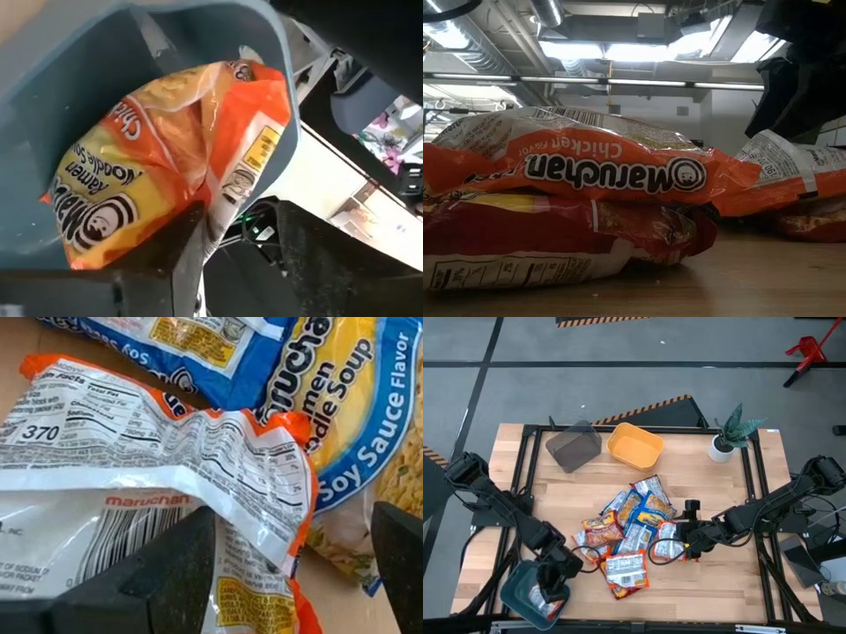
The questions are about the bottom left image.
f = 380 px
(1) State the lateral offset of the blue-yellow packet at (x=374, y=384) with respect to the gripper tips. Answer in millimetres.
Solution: Estimate: 39 millimetres right.
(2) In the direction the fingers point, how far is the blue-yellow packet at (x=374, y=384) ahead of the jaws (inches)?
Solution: The blue-yellow packet at (x=374, y=384) is 2.5 inches ahead.
